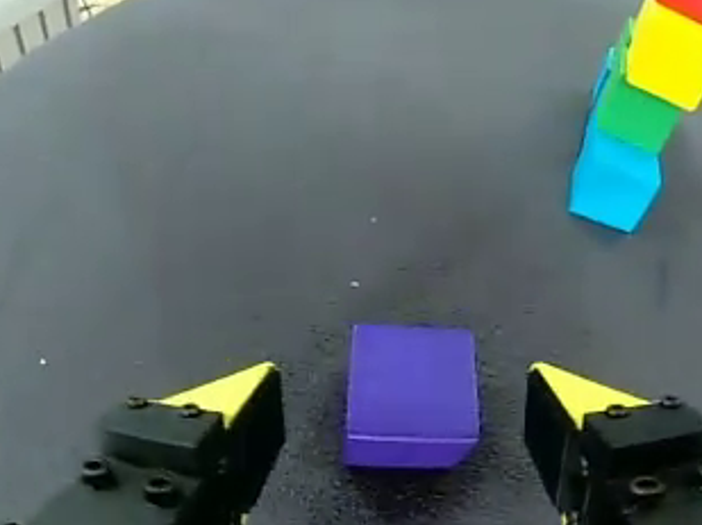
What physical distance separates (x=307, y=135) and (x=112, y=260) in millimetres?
99

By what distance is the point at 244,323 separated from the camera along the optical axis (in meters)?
0.149

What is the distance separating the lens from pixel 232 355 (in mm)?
142

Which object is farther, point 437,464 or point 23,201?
point 23,201

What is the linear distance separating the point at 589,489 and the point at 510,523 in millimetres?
55

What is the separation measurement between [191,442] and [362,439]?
0.140 ft

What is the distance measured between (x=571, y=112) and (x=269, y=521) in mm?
235

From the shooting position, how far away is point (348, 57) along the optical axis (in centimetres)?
24.7

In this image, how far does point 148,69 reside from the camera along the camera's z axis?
23.5 centimetres

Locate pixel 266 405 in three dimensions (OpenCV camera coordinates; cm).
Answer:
(-1.9, 3.2, 10.2)

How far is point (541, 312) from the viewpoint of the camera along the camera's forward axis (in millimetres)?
154

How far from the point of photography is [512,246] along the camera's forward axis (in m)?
0.171

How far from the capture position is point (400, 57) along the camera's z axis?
251mm

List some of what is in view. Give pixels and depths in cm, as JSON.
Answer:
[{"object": "purple cube", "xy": [410, 394], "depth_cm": 10.6}]

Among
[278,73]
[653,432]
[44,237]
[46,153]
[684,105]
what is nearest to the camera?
[653,432]

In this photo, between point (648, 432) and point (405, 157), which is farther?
point (405, 157)

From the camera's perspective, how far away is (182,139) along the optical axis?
200mm

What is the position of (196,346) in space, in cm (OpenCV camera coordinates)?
(-4.8, 2.7, 14.3)
